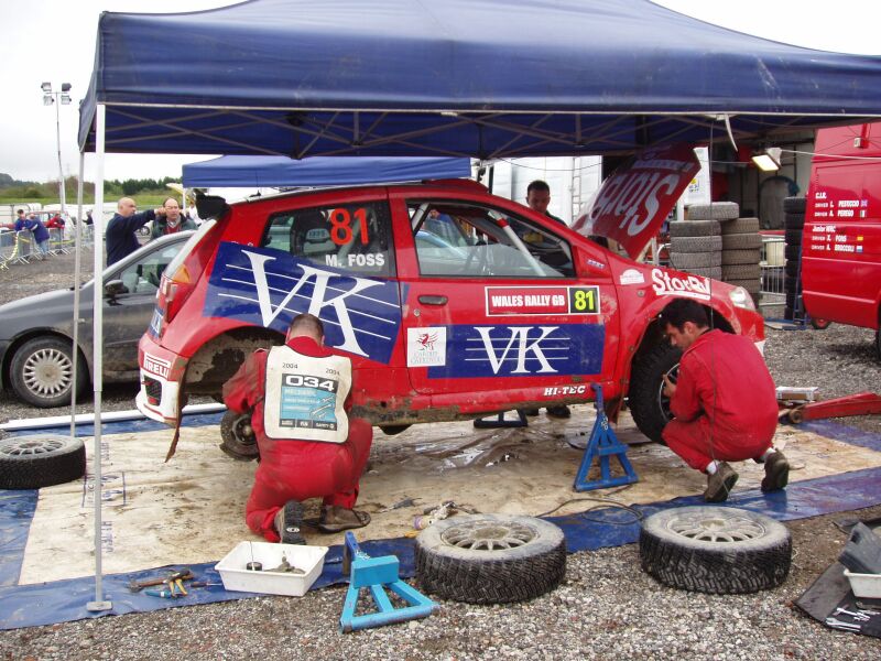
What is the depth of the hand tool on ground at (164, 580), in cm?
416.0
